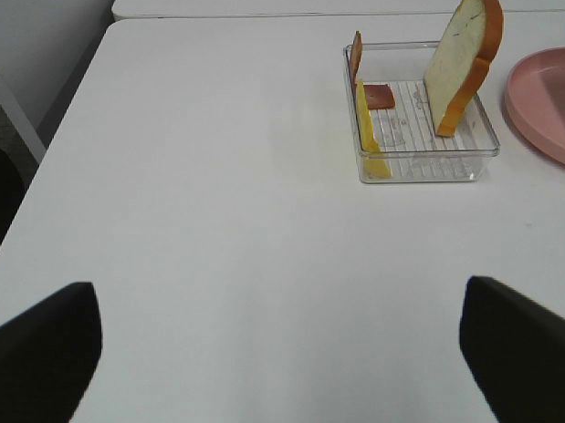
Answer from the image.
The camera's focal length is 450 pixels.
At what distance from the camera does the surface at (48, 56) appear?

618 millimeters.

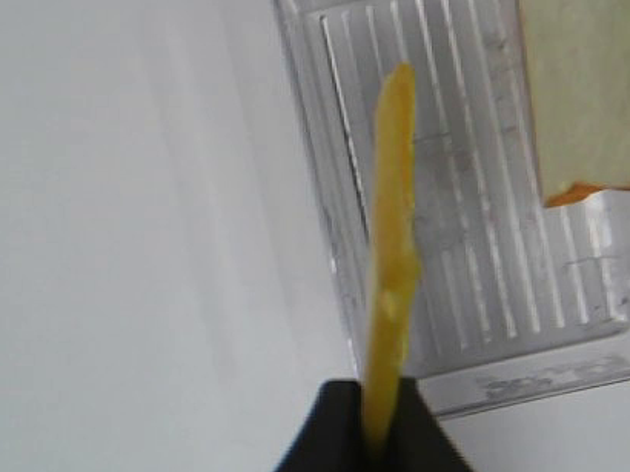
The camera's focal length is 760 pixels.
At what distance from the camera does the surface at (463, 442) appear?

345 millimeters.

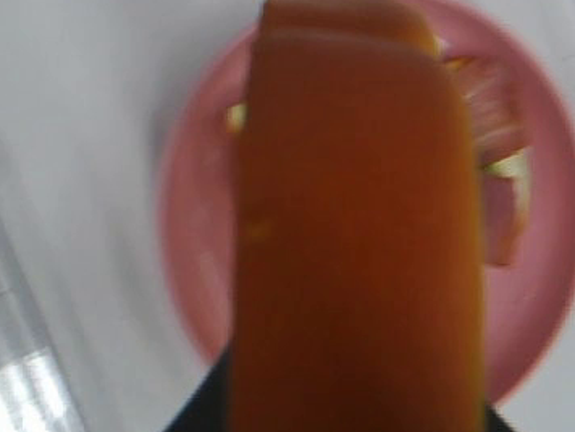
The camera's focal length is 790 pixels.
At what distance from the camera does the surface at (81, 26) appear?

370 millimeters.

